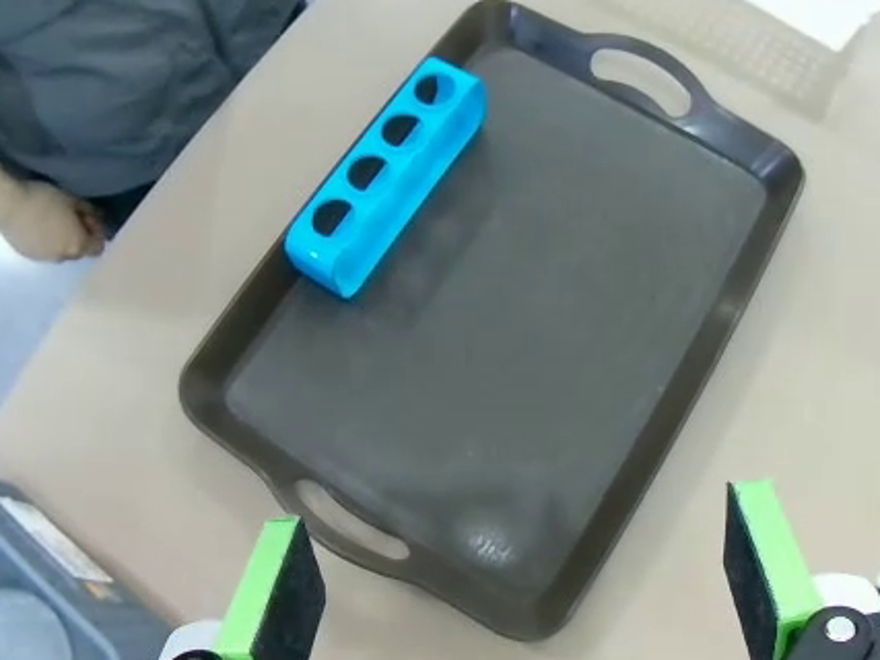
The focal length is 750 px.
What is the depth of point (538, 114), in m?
0.546
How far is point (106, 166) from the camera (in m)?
0.661
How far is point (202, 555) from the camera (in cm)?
45.5
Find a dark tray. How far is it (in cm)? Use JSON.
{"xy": [489, 407], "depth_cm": 47.7}
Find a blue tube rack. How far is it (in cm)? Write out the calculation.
Position in the image: (365, 205)
Edges: (310, 277), (463, 72)
Apparent size = √((463 − 310)² + (277 − 72)²) = 256 px
Real size ≈ 17.2 cm
Distance = focal length × real size ÷ apparent size = 750 × 17.2 ÷ 256 = 50.4 cm
